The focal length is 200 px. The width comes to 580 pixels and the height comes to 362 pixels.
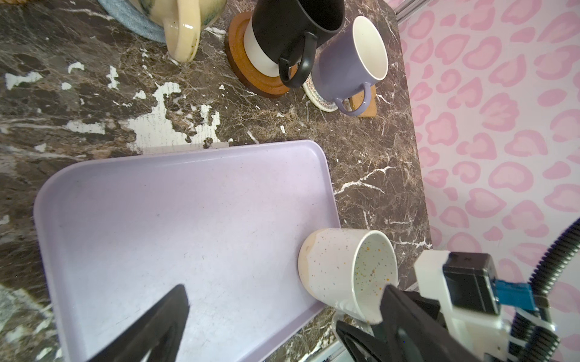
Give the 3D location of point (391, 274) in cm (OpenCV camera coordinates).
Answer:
(13.5, 10.8, 24.9)

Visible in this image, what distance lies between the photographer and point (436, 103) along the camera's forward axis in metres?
0.602

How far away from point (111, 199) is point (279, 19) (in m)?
0.221

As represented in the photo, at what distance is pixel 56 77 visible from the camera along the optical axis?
0.165 metres

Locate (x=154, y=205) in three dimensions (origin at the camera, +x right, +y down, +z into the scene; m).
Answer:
(-0.120, 0.022, 0.191)

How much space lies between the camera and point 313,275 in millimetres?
247

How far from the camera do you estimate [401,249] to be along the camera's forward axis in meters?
0.450

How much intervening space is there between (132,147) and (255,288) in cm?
18.9

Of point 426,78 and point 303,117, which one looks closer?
point 303,117

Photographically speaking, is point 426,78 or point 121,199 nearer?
point 121,199

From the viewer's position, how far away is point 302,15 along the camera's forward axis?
18.9 centimetres

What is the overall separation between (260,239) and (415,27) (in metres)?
0.791

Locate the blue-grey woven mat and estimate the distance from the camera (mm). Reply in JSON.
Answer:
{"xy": [131, 15], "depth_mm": 197}

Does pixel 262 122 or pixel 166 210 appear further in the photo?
pixel 262 122

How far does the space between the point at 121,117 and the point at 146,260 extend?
125 mm

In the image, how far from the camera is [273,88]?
0.930 feet

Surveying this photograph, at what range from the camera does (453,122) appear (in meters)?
0.571

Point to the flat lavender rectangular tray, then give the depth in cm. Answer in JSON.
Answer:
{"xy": [172, 219], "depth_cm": 19.8}

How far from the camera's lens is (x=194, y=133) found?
0.224 metres
